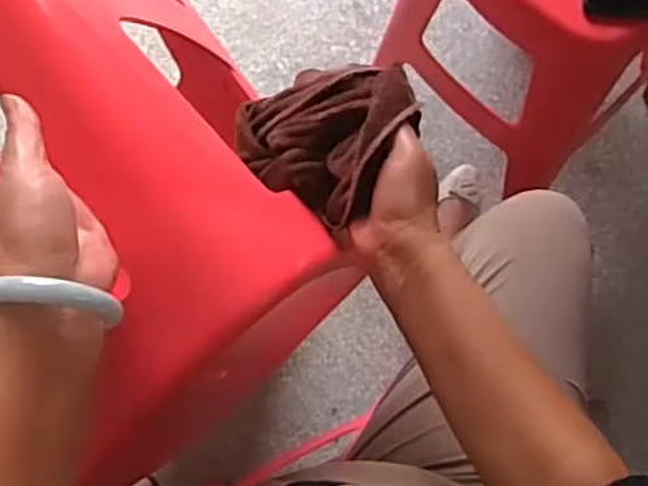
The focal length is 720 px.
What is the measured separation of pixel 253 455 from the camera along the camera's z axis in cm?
111.3

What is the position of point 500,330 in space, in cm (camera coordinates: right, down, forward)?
(11.6, 5.8, 46.5)

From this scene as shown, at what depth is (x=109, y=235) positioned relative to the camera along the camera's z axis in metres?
0.462

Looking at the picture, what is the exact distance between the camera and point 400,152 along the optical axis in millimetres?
502

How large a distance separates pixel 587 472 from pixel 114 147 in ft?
1.149

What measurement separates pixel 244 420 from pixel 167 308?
69.5 cm

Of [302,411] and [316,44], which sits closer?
[302,411]

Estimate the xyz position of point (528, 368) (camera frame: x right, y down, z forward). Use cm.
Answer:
(13.3, 8.1, 45.5)

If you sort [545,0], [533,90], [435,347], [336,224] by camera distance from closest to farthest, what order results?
[435,347] → [336,224] → [545,0] → [533,90]

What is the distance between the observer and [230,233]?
0.478 metres

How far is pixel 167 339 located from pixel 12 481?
128mm

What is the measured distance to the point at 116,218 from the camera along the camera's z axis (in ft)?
1.517

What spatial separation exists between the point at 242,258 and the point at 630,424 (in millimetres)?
845

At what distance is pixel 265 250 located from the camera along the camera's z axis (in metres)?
0.484

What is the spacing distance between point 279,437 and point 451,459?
0.610 meters

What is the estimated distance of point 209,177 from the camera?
1.576 feet

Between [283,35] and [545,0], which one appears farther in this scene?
[283,35]

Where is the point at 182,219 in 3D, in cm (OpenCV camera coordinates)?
(-9.0, -1.5, 46.9)

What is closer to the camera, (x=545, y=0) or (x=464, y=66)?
(x=545, y=0)

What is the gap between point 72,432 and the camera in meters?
0.387

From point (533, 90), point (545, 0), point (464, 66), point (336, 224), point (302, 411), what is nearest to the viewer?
point (336, 224)

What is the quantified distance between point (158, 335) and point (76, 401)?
8.6 cm

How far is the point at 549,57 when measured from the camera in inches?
32.06
